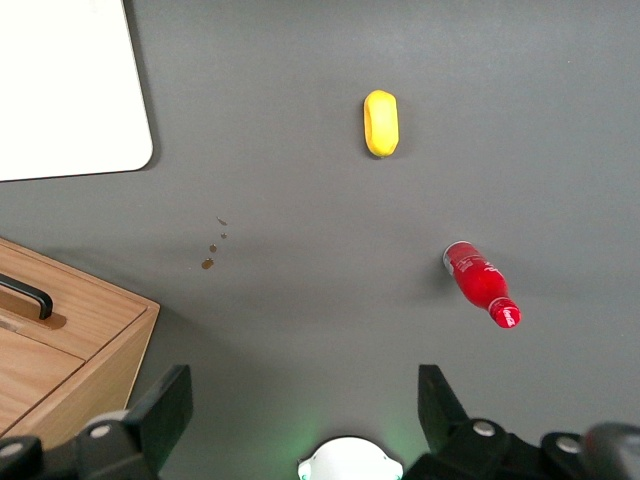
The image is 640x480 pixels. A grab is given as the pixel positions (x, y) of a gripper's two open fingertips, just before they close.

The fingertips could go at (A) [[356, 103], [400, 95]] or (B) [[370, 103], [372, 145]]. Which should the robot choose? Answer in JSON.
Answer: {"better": "A", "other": "too_narrow"}

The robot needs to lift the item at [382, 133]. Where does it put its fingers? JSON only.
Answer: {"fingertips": [[357, 126], [403, 121]]}

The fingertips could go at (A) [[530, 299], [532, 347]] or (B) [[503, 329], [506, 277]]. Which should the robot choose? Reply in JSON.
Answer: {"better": "B", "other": "misses"}

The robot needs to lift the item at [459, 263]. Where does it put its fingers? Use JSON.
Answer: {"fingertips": [[476, 314], [513, 287]]}

